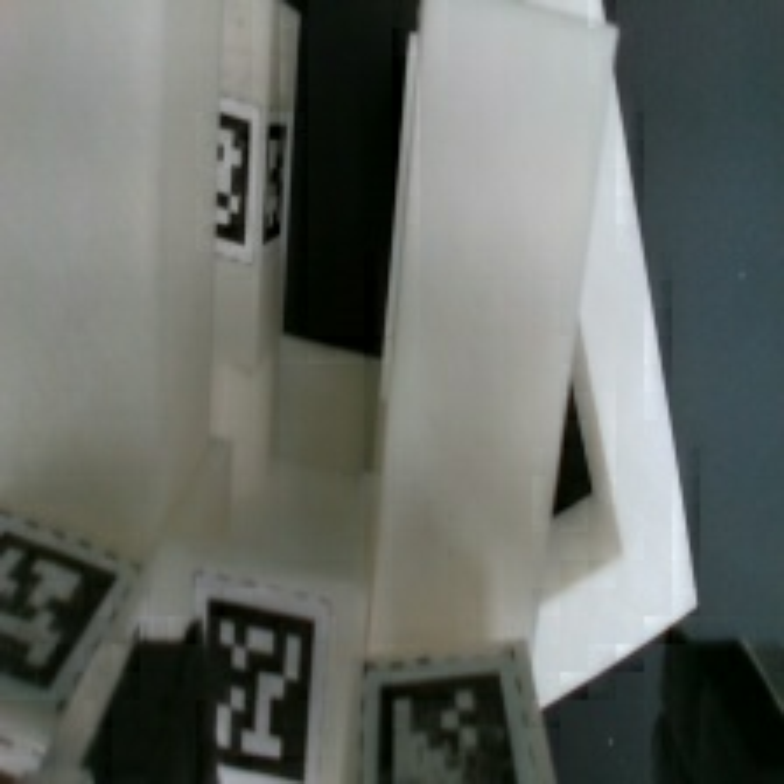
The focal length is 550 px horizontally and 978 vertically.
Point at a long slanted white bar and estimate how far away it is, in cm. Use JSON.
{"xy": [512, 99], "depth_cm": 8.4}
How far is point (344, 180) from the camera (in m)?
0.184
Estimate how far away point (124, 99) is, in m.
0.084
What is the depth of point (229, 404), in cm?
16.3
